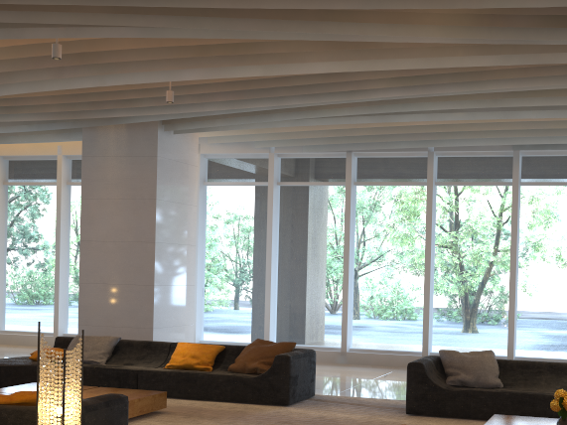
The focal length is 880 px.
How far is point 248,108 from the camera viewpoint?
37.1 ft

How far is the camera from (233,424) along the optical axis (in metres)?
8.52

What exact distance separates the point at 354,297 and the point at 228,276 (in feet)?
7.65

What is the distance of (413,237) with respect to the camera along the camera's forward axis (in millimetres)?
14345

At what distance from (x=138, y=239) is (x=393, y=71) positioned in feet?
16.9

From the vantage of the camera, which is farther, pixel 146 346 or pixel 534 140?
pixel 534 140

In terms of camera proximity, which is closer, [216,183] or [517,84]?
[517,84]

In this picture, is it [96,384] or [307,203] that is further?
[307,203]

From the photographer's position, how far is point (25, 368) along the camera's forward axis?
10.6 meters

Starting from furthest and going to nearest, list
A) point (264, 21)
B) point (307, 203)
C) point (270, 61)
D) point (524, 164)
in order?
point (307, 203) > point (524, 164) > point (270, 61) > point (264, 21)

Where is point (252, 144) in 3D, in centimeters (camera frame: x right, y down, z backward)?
(-51, -114, -1528)

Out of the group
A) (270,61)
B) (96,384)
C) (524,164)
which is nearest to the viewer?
(270,61)

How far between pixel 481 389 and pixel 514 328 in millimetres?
4774

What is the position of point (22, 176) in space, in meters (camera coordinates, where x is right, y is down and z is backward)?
(-4.83, -0.64, -17.23)

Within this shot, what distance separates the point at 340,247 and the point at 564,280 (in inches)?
148

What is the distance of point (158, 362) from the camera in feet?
35.8

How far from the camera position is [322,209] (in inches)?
589

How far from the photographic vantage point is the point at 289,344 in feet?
34.1

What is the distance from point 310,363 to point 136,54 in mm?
3919

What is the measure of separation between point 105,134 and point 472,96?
576cm

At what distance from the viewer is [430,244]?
551 inches

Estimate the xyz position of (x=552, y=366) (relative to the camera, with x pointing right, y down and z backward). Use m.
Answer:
(2.94, 1.68, -9.30)

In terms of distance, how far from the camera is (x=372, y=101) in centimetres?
1096
